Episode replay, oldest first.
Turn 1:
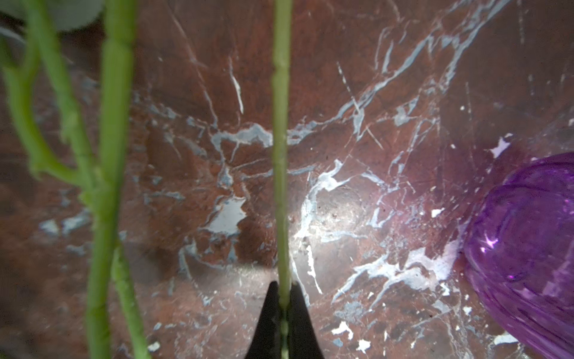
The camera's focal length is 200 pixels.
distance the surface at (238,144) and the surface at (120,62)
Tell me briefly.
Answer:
That's roughly 50 mm.
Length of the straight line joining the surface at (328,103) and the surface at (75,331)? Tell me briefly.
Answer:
~156 mm
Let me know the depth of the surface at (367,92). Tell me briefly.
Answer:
That's 94 mm.
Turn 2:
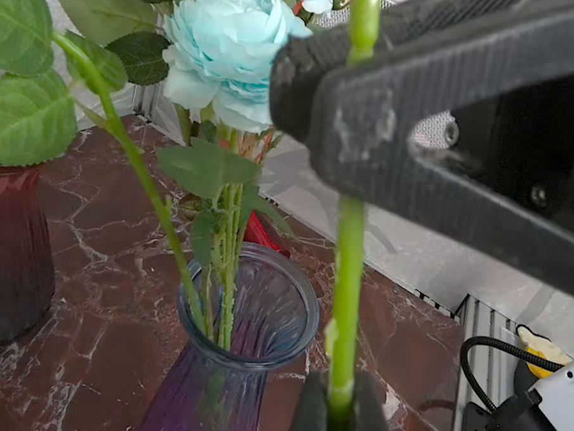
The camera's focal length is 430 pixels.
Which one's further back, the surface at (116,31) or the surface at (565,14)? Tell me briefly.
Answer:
The farther one is the surface at (116,31).
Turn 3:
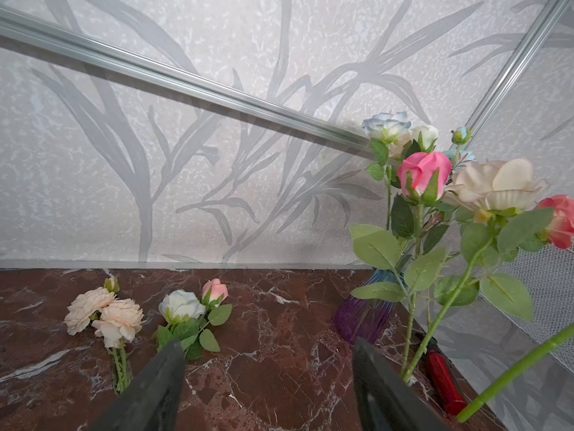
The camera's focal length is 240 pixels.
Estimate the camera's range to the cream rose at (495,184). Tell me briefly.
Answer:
Around 275 mm.
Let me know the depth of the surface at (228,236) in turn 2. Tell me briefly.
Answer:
287 mm from the camera.
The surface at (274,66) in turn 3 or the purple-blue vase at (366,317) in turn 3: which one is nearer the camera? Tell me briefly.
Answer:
The nearer one is the surface at (274,66) in turn 3.
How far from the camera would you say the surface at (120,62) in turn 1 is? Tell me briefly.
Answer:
74 mm or so.
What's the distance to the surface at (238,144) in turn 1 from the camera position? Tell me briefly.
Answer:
I'd estimate 89 mm.
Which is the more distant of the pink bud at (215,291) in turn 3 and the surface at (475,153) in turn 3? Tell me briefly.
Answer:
The surface at (475,153) in turn 3 is more distant.
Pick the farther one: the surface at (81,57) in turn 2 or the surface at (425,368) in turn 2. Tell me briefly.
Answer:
That's the surface at (425,368) in turn 2.
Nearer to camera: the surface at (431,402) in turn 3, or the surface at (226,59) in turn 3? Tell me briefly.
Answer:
The surface at (226,59) in turn 3 is nearer.
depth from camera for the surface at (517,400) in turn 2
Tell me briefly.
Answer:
Approximately 432 mm.
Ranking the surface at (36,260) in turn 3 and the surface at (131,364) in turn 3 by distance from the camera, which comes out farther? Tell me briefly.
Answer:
The surface at (36,260) in turn 3 lies farther out.
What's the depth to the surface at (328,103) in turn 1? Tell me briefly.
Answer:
I'd estimate 92 mm.
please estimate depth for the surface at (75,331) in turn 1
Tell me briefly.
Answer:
Estimated at 95 mm.
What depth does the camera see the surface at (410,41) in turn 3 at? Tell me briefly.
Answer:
Its depth is about 546 mm.
